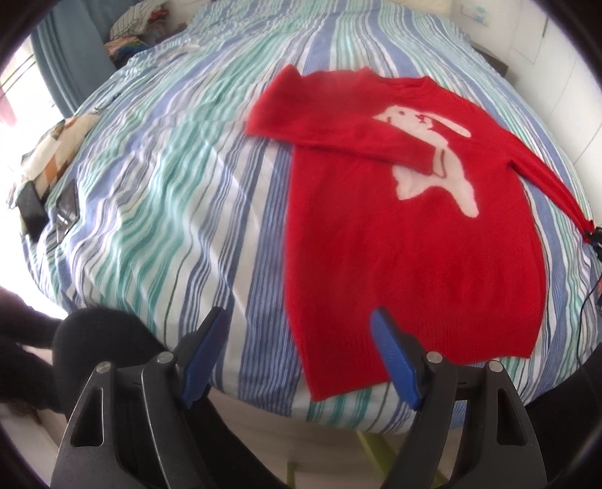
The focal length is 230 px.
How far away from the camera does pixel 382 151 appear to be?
250mm

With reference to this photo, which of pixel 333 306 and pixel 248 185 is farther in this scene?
pixel 248 185

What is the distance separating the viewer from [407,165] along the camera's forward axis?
240 mm

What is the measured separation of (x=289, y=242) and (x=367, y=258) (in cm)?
7.1

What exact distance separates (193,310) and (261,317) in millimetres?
60

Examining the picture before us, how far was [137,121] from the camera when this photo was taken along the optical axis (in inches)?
13.38

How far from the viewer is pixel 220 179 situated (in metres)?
0.246

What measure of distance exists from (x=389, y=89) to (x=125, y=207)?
45.3 cm

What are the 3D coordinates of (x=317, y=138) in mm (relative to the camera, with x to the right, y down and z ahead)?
(23, -138, 264)

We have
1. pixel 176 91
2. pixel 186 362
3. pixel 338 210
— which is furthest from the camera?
pixel 176 91

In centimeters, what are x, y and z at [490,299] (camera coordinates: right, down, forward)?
(19.7, 5.0, 17.5)

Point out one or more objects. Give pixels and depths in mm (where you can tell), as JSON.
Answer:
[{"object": "striped bedspread", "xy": [169, 181], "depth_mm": 252}, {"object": "patterned cloth", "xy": [53, 151]}, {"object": "red sweater", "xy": [406, 241], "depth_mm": 204}]

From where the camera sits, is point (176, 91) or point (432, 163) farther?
point (176, 91)

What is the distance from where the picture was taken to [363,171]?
0.239 meters

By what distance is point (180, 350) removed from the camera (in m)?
0.075

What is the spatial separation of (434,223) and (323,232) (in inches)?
4.58

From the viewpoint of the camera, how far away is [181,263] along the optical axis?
200 mm

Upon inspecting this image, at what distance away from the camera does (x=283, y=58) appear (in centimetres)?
39.3
